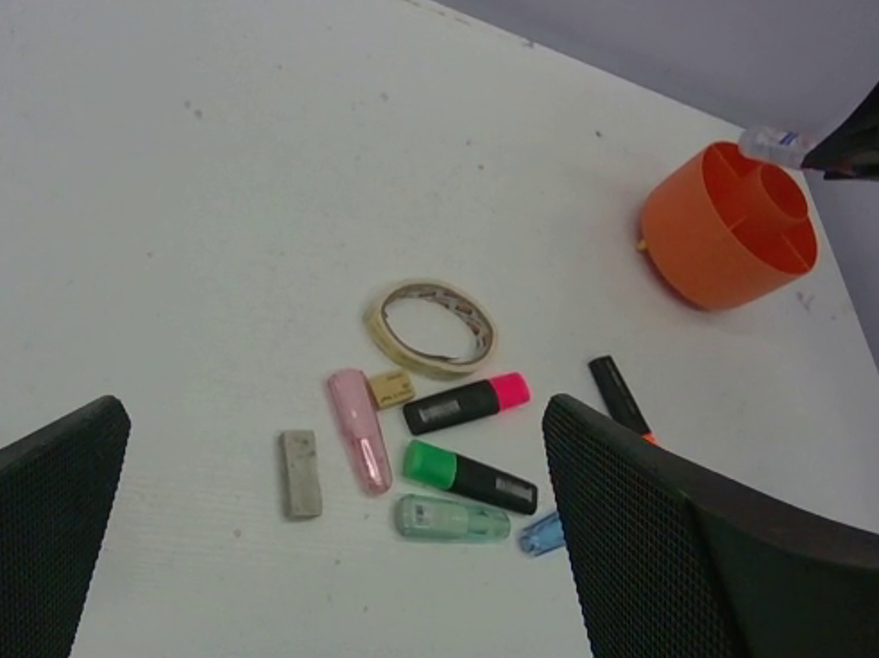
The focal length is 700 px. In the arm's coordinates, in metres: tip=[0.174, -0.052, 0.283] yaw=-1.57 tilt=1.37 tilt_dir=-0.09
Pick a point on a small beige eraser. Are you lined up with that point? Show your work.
Small beige eraser: pixel (301, 458)
Where the gripper would land if it went straight down: (134, 615)
Error right in the image ≈ 0.086 m
Error up in the image ≈ 0.096 m
Image right, in the arm's axes = (cos(yaw), sin(yaw)) = (cos(-1.57), sin(-1.57)) = (0.001, -1.000)
Image up, in the arm's axes = (-sin(yaw), cos(yaw)) = (1.000, 0.001)
Move = error right × image right + error up × image up = 0.086 × (0.001, -1.000) + 0.096 × (1.000, 0.001) = (0.096, -0.086) m
New position = tip + move = (0.174, -0.052) + (0.096, -0.086) = (0.270, -0.138) m
Length of the move = √(0.096² + (-0.086)²) = 0.129 m
Lined up (within 0.02 m)? 0.129 ≥ 0.02, so no
